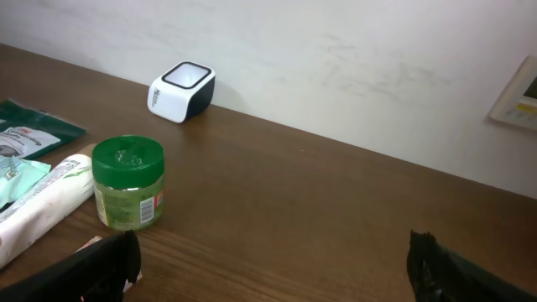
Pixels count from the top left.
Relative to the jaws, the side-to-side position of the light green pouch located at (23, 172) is 9.6 in left.
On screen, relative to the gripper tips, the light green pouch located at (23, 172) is higher.
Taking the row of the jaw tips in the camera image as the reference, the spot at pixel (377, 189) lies above it.
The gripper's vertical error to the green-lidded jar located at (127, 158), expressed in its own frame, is 1.8 in down.
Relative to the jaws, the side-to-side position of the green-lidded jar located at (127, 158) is 5.3 in left.
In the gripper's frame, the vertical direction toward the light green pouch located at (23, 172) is down.
